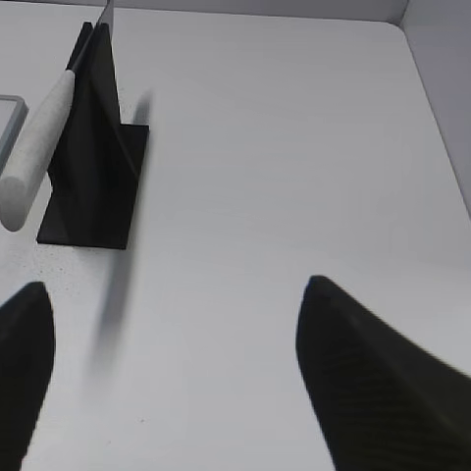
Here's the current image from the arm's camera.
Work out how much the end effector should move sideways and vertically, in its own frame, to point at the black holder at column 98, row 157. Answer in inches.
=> Left by 2.5in, then down by 1.9in.
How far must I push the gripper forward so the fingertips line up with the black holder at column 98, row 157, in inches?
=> 11.5in.
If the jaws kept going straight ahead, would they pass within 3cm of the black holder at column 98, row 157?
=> No.
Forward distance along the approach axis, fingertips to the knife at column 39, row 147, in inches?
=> 7.1in.
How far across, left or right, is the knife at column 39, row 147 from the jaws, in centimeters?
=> Left by 7.9cm.
